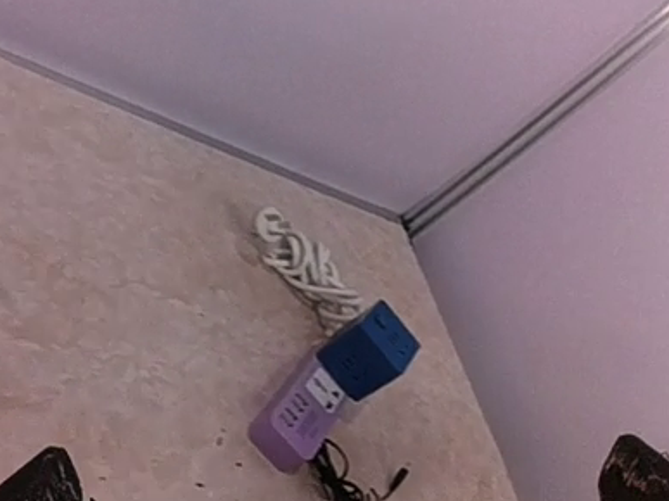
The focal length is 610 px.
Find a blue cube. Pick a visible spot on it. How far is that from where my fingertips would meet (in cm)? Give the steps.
Where the fingertips would meet: pixel (339, 482), depth ≈ 9.4 cm
Blue cube: pixel (374, 348), depth ≈ 50.7 cm
Ahead = object depth − fingertip depth = 50.7 − 9.4 = 41.3 cm
Right of the fingertips ≈ 3.5 cm
Down from the fingertips ≈ 9.2 cm
Straight-line distance = √(ahead² + right² + down²) = √(41.3² + 3.5² + 9.2²) = 42.5 cm
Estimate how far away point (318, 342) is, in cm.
60.0
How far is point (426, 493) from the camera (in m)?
0.56
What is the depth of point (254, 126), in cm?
73.7
